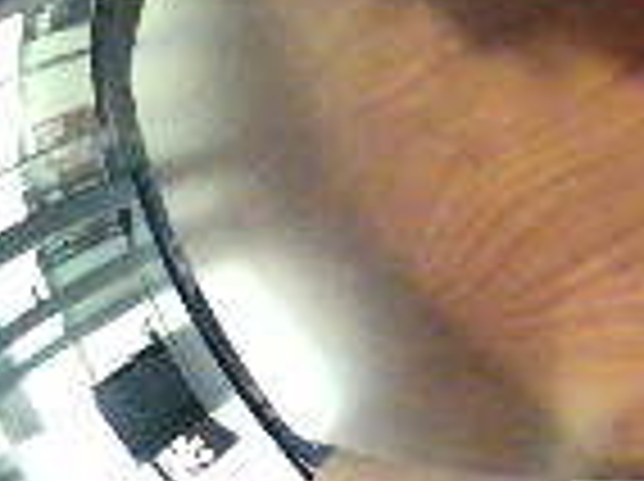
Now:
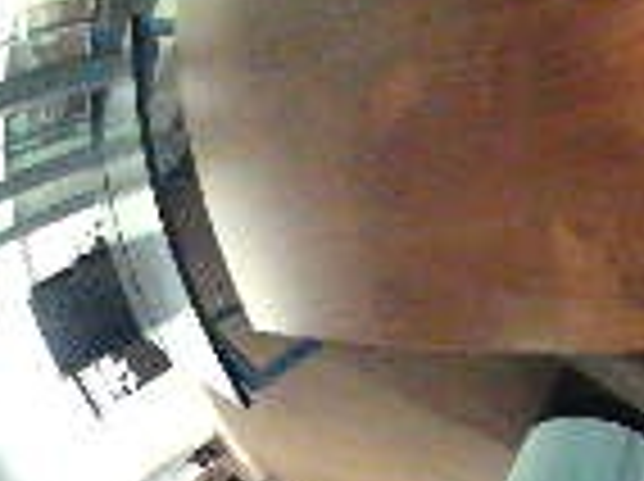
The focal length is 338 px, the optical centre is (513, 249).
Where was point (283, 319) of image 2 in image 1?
[316, 433]
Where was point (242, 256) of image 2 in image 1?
[275, 389]
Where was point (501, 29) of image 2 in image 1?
[362, 282]
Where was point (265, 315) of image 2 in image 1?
[304, 428]
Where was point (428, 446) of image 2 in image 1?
out of view
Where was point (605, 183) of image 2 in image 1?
[462, 385]
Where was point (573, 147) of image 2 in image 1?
[434, 362]
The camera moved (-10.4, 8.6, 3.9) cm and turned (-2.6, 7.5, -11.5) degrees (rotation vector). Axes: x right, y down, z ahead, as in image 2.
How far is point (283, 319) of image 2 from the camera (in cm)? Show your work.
In image 1: (316, 433)
Lens distortion: too large to triangulate
Estimated depth ≈ 27.8 cm
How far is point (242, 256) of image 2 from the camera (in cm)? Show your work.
In image 1: (275, 389)
Lens distortion: too large to triangulate
Estimated depth ≈ 27.3 cm
